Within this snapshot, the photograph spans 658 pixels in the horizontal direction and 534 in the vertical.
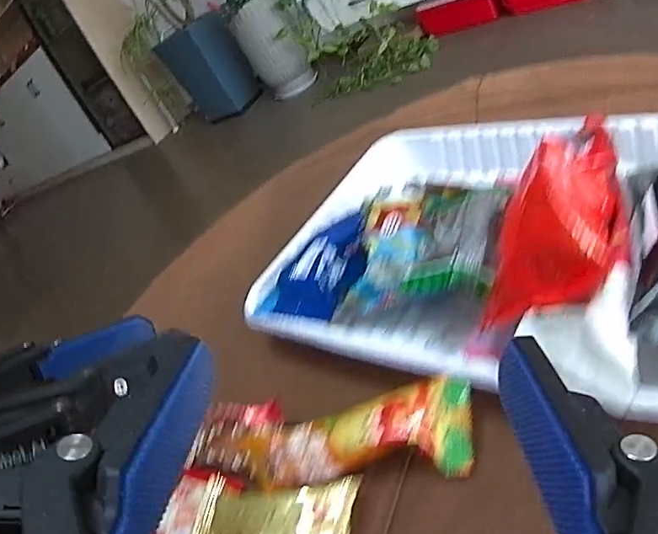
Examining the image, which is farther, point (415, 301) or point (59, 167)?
point (59, 167)

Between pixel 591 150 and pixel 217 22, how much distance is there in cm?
236.9

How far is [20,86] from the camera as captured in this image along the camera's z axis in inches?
121.14

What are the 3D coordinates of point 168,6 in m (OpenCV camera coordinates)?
(-0.836, -1.300, 2.293)

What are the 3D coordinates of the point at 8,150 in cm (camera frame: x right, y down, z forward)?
(-274.0, -91.0, 369.7)

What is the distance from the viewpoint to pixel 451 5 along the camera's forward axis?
184.3 cm

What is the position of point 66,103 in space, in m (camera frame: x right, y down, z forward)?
(-1.778, -1.046, 3.007)

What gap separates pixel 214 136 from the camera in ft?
7.961

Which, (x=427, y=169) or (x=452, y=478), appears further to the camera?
(x=427, y=169)

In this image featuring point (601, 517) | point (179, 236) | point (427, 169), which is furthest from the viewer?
point (179, 236)

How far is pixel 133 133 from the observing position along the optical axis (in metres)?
3.003

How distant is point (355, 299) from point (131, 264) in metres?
1.685

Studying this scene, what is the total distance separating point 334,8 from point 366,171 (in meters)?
1.822

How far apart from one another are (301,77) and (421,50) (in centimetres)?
62.0

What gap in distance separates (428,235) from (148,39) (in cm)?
270.2

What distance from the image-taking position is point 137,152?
9.766 ft

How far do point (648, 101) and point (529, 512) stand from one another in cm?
30.7

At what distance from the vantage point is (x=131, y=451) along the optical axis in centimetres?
7.6

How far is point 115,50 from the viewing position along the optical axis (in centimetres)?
259.2

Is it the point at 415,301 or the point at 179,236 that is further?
the point at 179,236

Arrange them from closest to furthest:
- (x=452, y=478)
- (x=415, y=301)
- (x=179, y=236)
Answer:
(x=452, y=478) < (x=415, y=301) < (x=179, y=236)

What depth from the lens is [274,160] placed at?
1848 mm

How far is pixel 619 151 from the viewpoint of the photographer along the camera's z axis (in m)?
0.284
